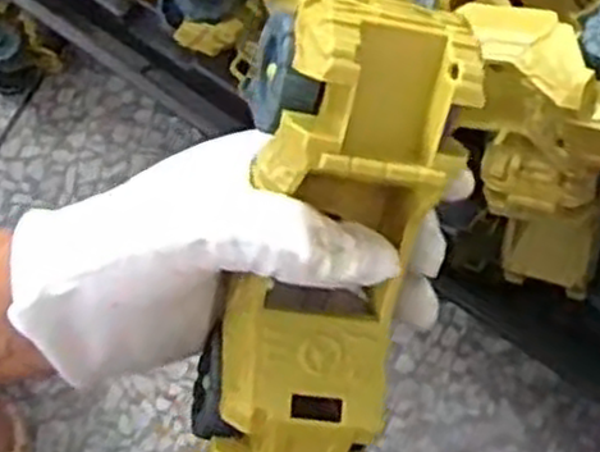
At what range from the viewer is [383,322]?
0.995 ft

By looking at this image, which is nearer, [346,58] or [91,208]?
[346,58]

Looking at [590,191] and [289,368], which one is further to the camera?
[590,191]

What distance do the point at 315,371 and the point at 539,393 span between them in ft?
1.465

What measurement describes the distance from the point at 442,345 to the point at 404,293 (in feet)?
1.301

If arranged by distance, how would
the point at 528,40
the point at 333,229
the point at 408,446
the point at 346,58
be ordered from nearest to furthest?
the point at 346,58, the point at 333,229, the point at 528,40, the point at 408,446

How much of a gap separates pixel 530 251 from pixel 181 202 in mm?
314

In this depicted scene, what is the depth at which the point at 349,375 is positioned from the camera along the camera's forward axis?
295 mm

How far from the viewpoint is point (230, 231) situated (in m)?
0.263

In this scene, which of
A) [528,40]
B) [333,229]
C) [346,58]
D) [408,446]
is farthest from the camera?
[408,446]

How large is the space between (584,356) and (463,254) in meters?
0.100

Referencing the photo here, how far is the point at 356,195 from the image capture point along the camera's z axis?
1.007 ft

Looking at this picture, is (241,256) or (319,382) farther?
(319,382)

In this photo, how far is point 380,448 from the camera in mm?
684

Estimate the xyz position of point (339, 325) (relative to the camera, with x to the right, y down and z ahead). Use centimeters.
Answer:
(1.3, 3.2, 29.6)

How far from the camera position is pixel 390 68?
0.263m

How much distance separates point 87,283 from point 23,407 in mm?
429

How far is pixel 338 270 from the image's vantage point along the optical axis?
269mm

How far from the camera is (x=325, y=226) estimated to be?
27.2 cm

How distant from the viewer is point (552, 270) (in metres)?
0.542

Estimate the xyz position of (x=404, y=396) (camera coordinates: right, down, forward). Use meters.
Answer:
(0.078, 0.126, 0.696)

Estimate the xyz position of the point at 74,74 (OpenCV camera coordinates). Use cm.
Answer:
(-18.2, -12.2, 72.9)

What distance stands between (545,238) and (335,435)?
0.283 meters
